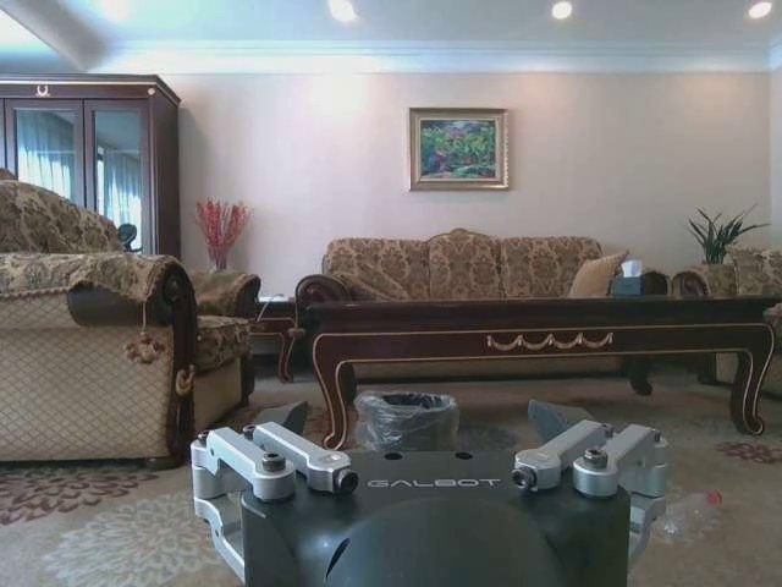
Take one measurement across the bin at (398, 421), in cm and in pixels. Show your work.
Real size: about 24.5 cm
Opposite edges: (358, 421), (458, 421)
Size in the image = 458 - 358 = 100 px
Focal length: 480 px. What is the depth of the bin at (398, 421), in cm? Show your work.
Distance = focal length * real size / size in the image = 480 * 24.5 / 100 = 117.6 cm
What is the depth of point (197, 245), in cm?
369.9
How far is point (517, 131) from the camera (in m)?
3.796
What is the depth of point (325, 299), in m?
2.834
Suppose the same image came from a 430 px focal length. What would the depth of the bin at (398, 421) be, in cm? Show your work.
Distance = focal length * real size / size in the image = 430 * 24.5 / 100 = 105.3 cm
